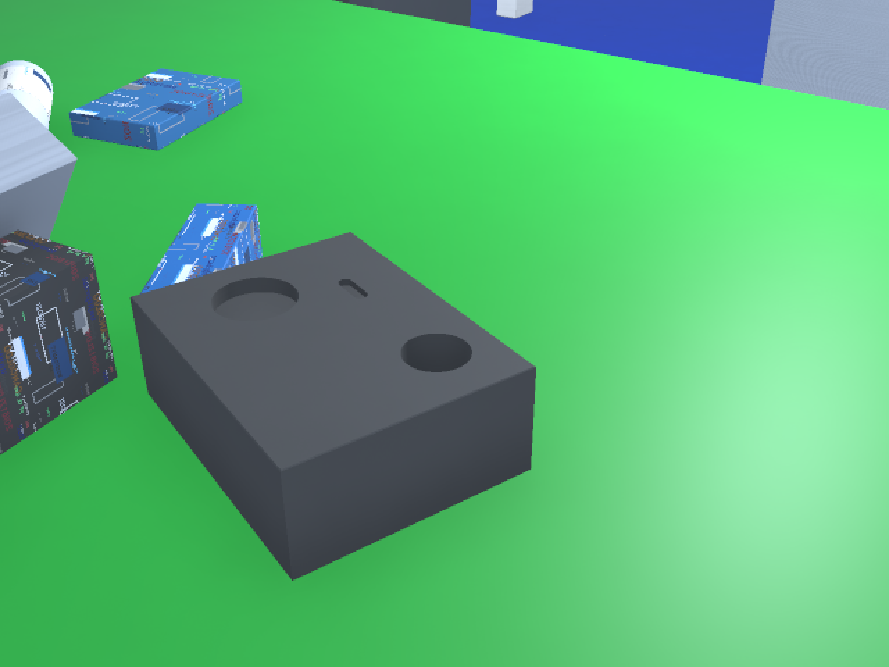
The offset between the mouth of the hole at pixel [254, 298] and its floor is 0.8 cm.
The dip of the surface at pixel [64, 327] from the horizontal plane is 90°.
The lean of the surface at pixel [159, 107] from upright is 90°.
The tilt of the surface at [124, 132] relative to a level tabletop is 90°.
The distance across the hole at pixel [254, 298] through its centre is 4.1 cm.
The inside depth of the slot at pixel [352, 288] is 0.4 cm.
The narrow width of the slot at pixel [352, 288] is 0.7 cm.
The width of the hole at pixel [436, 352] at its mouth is 3.1 cm.
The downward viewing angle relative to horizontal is 32°.
